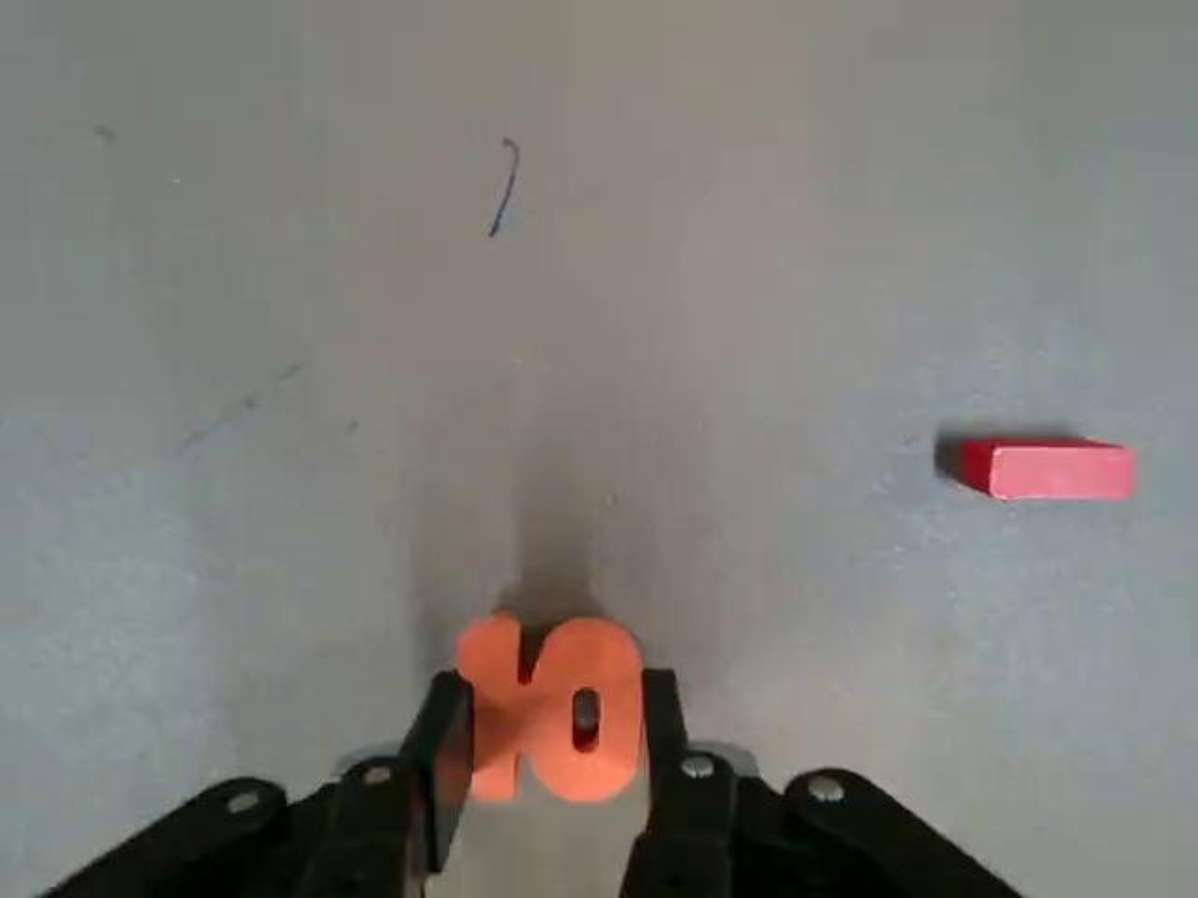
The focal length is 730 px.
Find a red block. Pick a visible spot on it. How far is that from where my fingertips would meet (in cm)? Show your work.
Where the fingertips would meet: at (561, 706), depth ≈ 15.6 cm
Red block: at (1008, 468), depth ≈ 15.7 cm
Forward = object depth - fingertip depth = 15.7 - 15.6 = 0.1 cm
Right of the fingertips ≈ 9.7 cm
Down from the fingertips ≈ -5.1 cm
Straight-line distance = √(forward² + right² + down²) = √(0.1² + 9.7² + (-5.1)²) = 11.0 cm
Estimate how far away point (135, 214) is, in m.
0.156
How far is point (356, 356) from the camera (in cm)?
16.1
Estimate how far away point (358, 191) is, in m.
0.156
